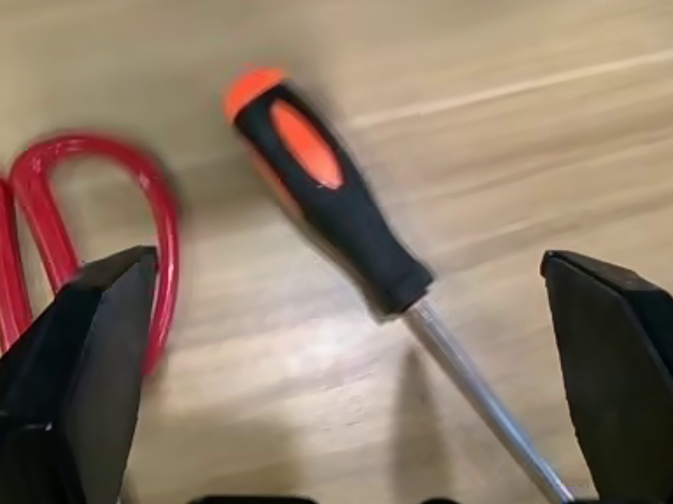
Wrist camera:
1. Tell me the distance from the camera to point (102, 137).
21.2cm.
2. Using depth, how far is point (221, 301) from point (544, 438)?
10.4cm.
3. Is point (360, 296) at less than 40cm from the camera?
Yes.
4. Say the depth of point (167, 350).
20.4cm.
5. From where the camera sits, does point (600, 354) lie nearer than point (190, 345)?
Yes.
6. Find the real distance, not the image one, between point (167, 350) and point (600, 354).
13.5cm.
7. Point (221, 301) — depth?
20.9cm.
